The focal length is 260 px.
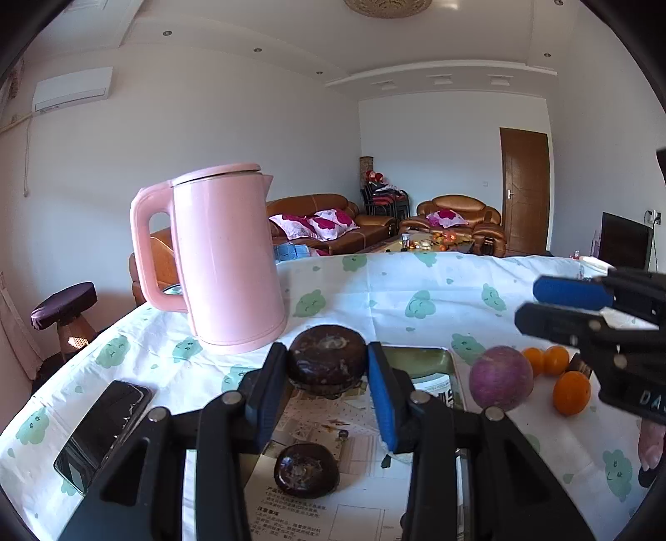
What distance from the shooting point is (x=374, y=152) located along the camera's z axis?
13.835 feet

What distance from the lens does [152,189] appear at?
0.762 feet

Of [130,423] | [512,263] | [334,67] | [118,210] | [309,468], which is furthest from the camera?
[334,67]

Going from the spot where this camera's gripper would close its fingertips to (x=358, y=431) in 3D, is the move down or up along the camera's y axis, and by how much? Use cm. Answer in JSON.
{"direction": "down", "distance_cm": 8.7}

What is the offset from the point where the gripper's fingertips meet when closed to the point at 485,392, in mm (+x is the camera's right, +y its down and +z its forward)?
(106, 37, 3)

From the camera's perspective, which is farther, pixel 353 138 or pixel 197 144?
pixel 353 138

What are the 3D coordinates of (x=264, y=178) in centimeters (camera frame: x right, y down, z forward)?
(-7.9, -13.6, 30.0)

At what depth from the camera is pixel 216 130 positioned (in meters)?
2.134

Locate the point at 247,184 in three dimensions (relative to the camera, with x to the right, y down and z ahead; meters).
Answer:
(-0.090, -0.115, 0.268)

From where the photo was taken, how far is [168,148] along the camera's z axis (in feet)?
5.873

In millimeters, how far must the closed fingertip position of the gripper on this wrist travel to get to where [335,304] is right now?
271

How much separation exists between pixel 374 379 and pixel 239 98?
3.192 metres

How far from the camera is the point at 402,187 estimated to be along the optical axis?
13.587 feet

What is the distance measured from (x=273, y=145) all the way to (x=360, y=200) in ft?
6.901

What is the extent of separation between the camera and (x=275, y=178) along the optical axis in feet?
9.578

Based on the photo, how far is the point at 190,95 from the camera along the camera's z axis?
1.759m

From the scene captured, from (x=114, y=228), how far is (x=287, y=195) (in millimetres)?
2138

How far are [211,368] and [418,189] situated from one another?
4.475 m

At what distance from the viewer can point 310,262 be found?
1.481 feet

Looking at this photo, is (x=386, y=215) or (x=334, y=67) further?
(x=386, y=215)

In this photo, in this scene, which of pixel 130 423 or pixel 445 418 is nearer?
pixel 445 418

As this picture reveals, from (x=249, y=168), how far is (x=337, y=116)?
4.301 metres

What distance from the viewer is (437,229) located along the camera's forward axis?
3.030 m

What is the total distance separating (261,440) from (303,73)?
417.1 centimetres

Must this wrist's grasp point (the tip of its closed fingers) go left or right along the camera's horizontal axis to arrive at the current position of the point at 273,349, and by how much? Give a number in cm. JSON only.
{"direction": "left", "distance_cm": 2.3}

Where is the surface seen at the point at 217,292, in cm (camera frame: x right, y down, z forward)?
(-12.8, 1.0, 28.4)

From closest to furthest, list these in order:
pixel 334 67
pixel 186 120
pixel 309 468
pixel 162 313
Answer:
pixel 309 468 < pixel 162 313 < pixel 186 120 < pixel 334 67
